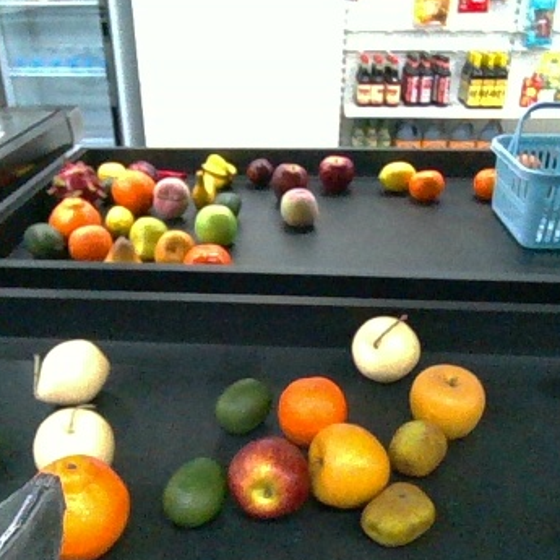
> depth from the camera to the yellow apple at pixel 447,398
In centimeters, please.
Approximately 75.2 centimeters.
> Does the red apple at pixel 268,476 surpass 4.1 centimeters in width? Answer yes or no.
Yes
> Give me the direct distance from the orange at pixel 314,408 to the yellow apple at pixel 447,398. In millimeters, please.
roughly 159 millimeters
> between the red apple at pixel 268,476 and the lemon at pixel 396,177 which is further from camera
Farther: the lemon
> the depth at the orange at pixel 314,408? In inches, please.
Looks like 28.6 inches.
